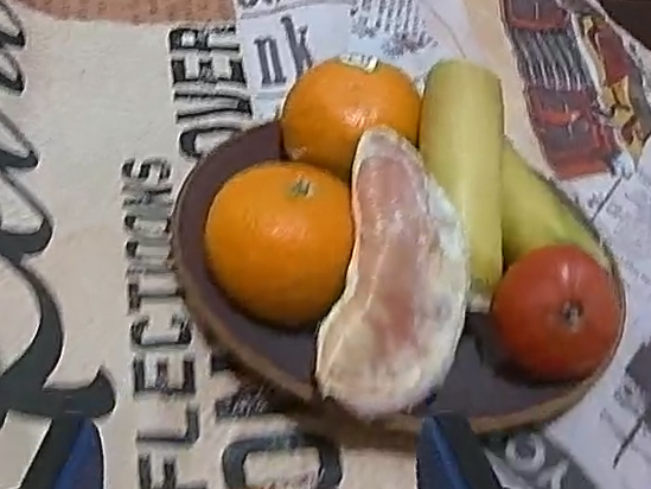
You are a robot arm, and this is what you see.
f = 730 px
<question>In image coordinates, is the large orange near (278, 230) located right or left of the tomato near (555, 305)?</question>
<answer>Left.</answer>
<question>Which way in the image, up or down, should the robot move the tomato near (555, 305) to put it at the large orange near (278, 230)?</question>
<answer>Up.</answer>
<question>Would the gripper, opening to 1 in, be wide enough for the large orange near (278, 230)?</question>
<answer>No.</answer>
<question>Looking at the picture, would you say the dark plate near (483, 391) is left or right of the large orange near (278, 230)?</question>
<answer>Right.</answer>
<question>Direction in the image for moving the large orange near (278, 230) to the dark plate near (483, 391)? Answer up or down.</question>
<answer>Down.</answer>
